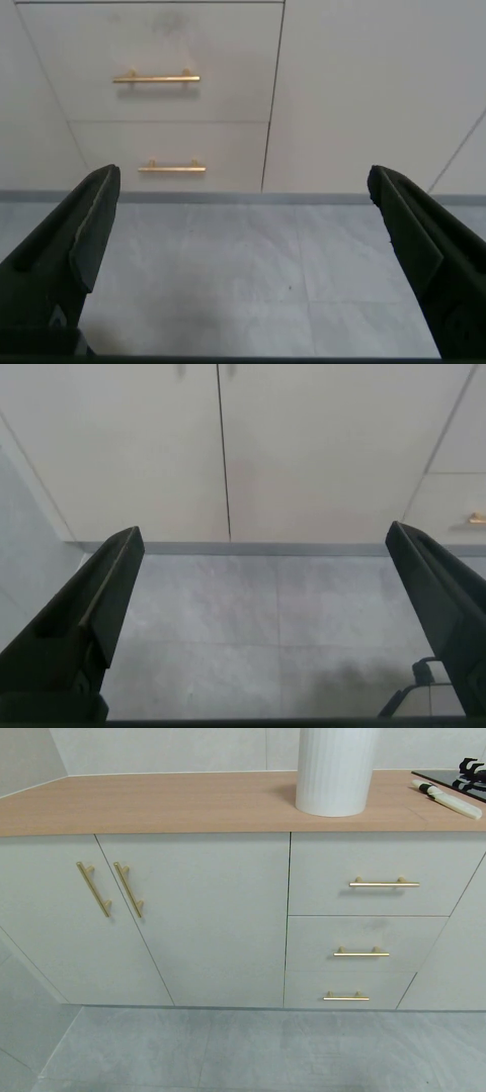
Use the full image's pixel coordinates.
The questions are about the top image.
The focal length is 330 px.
Operator: More than 60in between the camera and the drawers at (173, 110)?
Robot: No
Operator: Say which is more distant from the camera: the spot at pixel (363, 31) or the spot at pixel (377, 113).
Robot: The spot at pixel (377, 113) sits farther back.
Operator: When you look at this picture and think about how far things are from the camera, which would you say is nearer, the spot at pixel (113, 276) or the spot at pixel (139, 88)?
Robot: The spot at pixel (139, 88) is in front.
Operator: Estimate depth: the spot at pixel (371, 267).
Robot: I'd say 32.0in.
Operator: From the camera, how far is the spot at pixel (475, 117)?
Robot: About 29.3in.
Operator: I need to know if the spot at pixel (328, 339) is closer than 61in to the camera.
Robot: Yes
